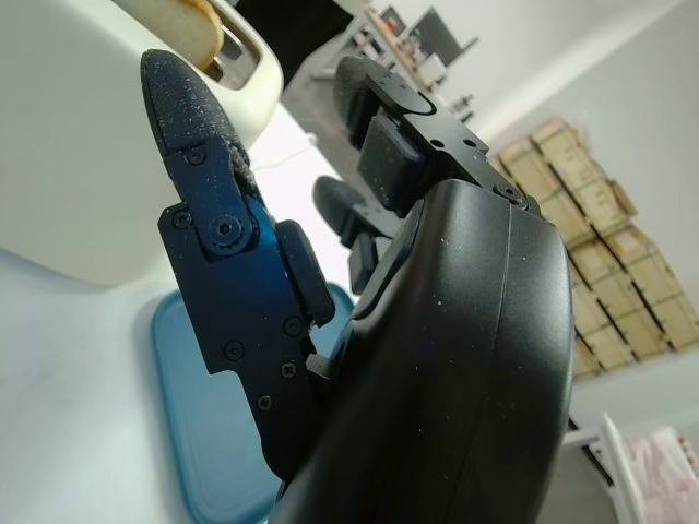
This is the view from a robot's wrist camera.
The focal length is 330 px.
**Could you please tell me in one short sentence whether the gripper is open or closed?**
The gripper is open, with its fingers spread apart.

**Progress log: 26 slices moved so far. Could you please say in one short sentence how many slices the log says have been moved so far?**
The log says 26 slices have been moved so far.

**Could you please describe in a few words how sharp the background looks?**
Slightly blurry and soft

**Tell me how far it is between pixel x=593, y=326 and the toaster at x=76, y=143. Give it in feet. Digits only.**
10.6

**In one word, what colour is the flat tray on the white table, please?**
Blue

